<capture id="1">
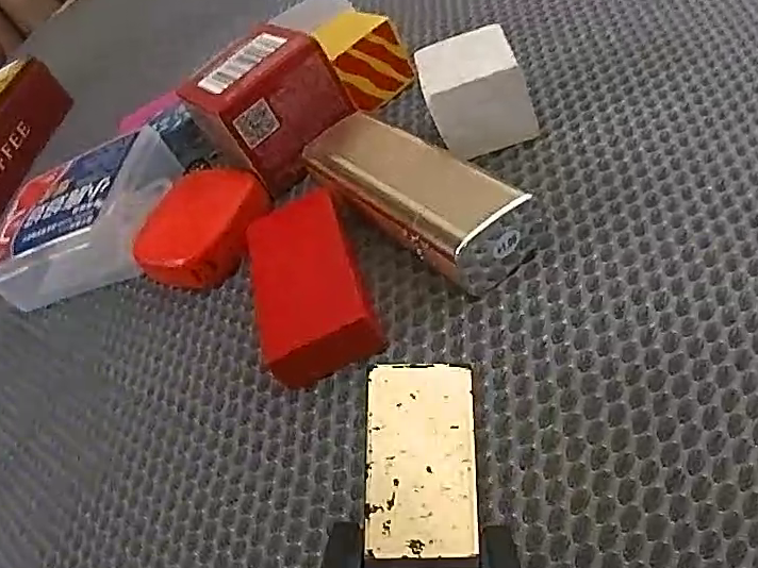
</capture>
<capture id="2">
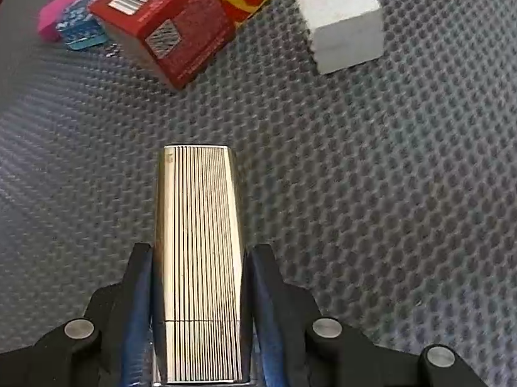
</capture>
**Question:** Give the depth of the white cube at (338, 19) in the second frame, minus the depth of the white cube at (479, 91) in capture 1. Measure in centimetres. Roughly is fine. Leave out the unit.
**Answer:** -6

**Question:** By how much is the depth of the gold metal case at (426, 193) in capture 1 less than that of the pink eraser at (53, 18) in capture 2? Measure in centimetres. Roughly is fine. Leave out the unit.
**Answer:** 5

